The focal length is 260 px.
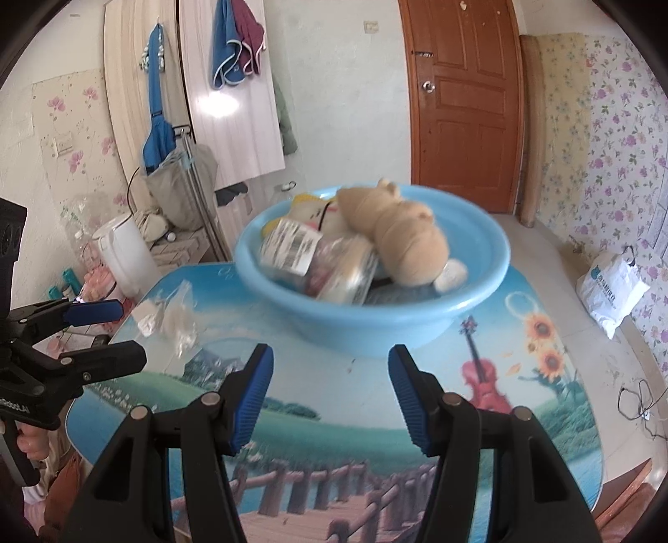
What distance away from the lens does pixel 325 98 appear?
120.9 centimetres

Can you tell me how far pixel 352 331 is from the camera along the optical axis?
17.8cm

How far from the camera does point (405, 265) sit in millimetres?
151

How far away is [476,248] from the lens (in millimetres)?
216

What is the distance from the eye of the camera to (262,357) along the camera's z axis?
4.17 inches

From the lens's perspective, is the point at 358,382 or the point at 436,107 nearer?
the point at 358,382

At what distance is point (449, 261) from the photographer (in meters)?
0.170

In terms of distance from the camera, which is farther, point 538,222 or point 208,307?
point 538,222

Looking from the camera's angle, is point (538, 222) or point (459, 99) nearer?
point (459, 99)

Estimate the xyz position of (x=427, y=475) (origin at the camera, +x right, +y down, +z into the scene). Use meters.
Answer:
(0.067, 0.133, 0.131)

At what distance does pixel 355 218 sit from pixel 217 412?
0.544ft

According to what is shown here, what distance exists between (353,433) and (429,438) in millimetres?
123

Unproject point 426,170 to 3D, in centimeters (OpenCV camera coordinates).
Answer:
(62.2, -72.4, 146.4)

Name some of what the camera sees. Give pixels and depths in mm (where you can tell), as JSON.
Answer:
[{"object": "white shopping bag", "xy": [611, 288]}, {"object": "barcode label", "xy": [292, 246], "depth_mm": 185}, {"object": "brown door", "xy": [463, 100], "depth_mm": 1137}, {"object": "basin", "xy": [375, 330]}, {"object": "picture-printed table", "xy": [334, 417], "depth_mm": 180}, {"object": "white kettle", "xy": [123, 255], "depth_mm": 428}]

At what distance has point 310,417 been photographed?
0.593 feet

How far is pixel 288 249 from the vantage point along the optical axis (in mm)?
186

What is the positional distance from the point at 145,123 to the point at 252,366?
1.089 metres

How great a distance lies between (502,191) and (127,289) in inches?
84.06
